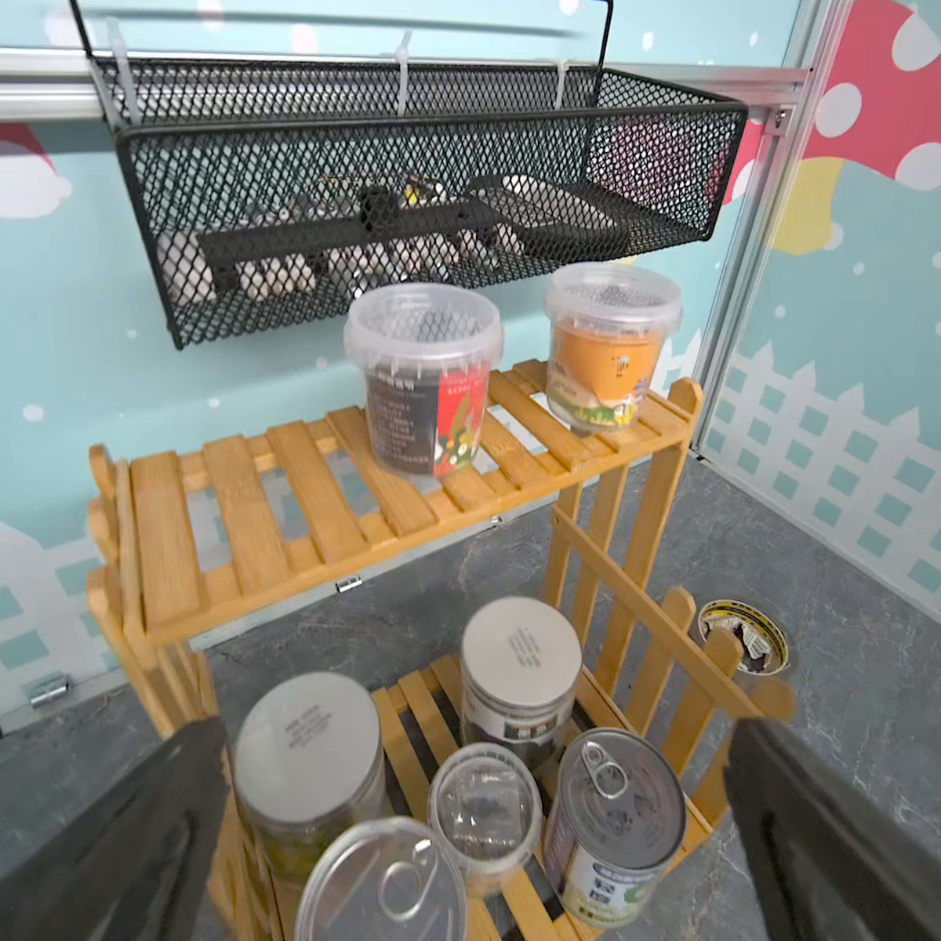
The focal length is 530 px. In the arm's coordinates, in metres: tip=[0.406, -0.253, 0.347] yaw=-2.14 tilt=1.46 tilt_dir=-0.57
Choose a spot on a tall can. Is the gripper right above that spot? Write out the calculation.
Tall can: at (617, 821)
Going straight down, the gripper lands: below the image
Offset right in the image: about 0.086 m
Offset up in the image: about 0.093 m
Image right, in the arm's axes = (cos(yaw), sin(yaw)) = (cos(-2.14), sin(-2.14)) = (-0.539, -0.842)
Image up, in the arm's axes = (-sin(yaw), cos(yaw)) = (0.842, -0.539)
Move = offset right * image right + offset up * image up = 0.086 * (-0.539, -0.842) + 0.093 * (0.842, -0.539) = (0.032, -0.123) m
Goal = tip + move = (0.406, -0.253) + (0.032, -0.123) = (0.438, -0.376) m
Distance to move = sqrt(0.032^2 + (-0.123)^2) = 0.127 m
Lined up (within 0.02 m)? 0.127 >= 0.02, so no
